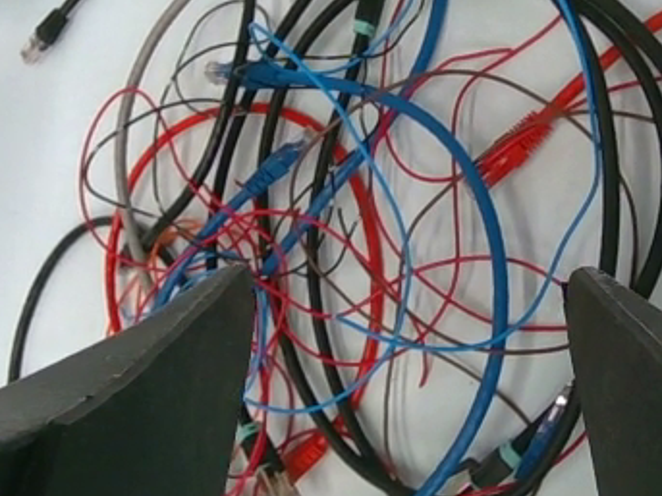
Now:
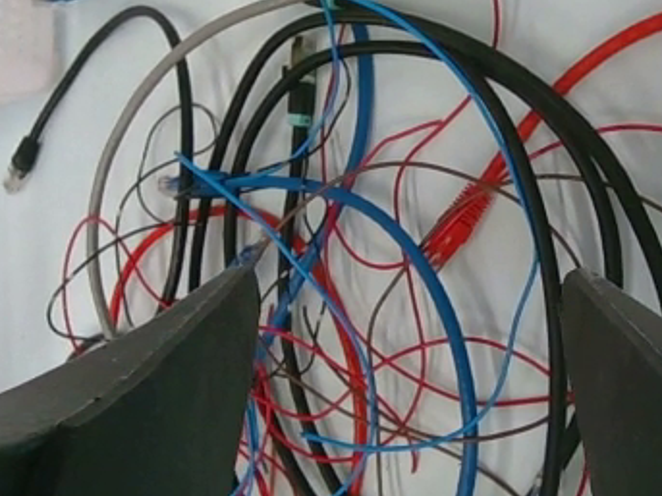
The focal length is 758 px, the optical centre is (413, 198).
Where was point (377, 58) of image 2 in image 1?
out of view
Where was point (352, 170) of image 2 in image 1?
[412, 83]
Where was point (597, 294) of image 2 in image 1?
on the gripper
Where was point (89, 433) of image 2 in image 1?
on the gripper
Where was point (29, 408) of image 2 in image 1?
on the gripper
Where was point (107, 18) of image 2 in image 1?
out of view
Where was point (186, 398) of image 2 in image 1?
on the gripper
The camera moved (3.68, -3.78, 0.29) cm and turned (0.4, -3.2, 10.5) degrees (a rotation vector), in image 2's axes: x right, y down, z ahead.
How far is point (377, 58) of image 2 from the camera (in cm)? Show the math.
Match in image 1: out of view, so can't triangulate
Depth ~ 34.1 cm
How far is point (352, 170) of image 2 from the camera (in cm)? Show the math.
Match in image 1: (412, 83)
Lens distortion: small
With the camera's turn undone = (412, 83) rotated by (-0.4, 3.2, -10.5) degrees = (434, 87)
Shift in y = 87 - 170 = -83 px
Pixels from centre = 87 - 198 = -111 px
Depth = (focal length * move down - pixels from centre * move ahead) / shift = (758 * (-3.78) - (-111) * 0.29) / (-83) = (-2865.24 - (-32.19)) / (-83) = -2833.05 / (-83) = 34.1 cm
